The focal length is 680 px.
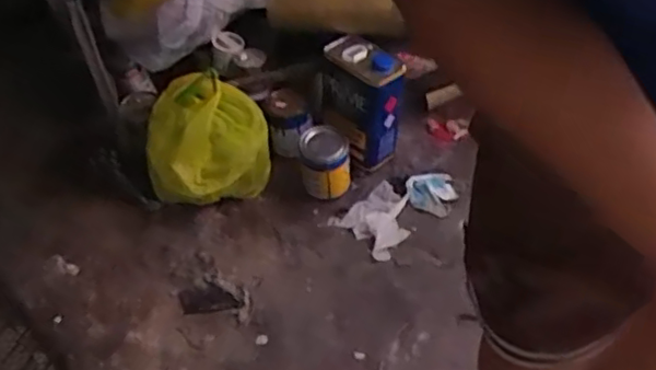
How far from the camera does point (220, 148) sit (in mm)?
1418

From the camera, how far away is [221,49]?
5.006 ft

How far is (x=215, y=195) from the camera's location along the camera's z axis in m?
1.437

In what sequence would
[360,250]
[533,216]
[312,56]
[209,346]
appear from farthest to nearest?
1. [312,56]
2. [360,250]
3. [209,346]
4. [533,216]

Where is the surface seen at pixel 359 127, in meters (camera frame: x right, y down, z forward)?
(0.067, -0.123, 1.462)

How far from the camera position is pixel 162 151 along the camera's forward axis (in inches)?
55.76

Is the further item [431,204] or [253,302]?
[431,204]

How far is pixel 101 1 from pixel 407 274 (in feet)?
3.019

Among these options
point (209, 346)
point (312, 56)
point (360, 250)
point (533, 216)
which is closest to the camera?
point (533, 216)

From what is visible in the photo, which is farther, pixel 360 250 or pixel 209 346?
pixel 360 250

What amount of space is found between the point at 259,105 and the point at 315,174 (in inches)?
8.40

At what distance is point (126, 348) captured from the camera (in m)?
1.260

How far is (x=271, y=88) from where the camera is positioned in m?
1.511

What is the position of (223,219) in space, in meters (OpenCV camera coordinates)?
(-0.215, 0.071, 1.416)

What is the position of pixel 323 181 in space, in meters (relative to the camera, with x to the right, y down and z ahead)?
(-0.010, -0.008, 1.413)

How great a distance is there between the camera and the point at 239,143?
1.429 meters

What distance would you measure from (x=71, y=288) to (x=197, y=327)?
0.915 ft

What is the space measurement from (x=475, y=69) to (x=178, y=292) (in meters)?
1.015

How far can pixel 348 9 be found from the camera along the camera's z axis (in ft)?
4.856

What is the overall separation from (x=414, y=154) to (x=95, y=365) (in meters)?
0.806

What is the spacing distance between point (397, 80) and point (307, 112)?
0.713 feet

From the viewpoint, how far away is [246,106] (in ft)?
4.753

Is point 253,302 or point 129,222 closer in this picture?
point 253,302
